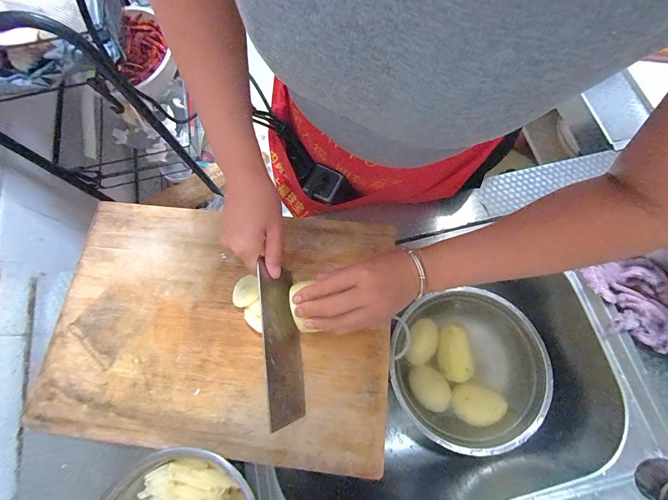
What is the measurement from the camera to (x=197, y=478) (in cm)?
33.5

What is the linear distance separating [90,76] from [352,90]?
39.1cm

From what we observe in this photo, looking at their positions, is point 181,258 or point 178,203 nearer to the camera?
point 181,258

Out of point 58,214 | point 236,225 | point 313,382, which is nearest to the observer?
point 236,225

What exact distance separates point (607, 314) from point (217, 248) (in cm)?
54.8

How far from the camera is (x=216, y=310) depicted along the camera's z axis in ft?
1.335

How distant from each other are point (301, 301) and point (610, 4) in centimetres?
31.3

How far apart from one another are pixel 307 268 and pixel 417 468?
38.6 cm

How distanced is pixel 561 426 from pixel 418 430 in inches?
8.46

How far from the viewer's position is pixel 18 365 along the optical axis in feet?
1.350

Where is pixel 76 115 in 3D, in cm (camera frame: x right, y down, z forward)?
(-50.0, -26.1, 57.7)

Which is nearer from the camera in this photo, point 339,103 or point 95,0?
point 339,103

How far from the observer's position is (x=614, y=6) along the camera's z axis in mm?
126

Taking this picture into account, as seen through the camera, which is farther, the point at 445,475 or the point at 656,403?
the point at 445,475

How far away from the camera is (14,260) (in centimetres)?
44.8

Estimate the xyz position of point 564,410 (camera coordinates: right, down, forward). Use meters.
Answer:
(0.345, 0.240, 0.444)

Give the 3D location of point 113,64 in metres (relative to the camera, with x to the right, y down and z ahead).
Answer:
(-0.281, -0.236, 0.378)

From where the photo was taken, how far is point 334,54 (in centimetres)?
17.8

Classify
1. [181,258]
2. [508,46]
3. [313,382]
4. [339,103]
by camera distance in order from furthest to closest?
1. [181,258]
2. [313,382]
3. [339,103]
4. [508,46]

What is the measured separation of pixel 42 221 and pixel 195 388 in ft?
1.335

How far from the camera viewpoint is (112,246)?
44.2 cm

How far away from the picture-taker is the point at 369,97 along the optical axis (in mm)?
193

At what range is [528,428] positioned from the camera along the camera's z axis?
0.460 m
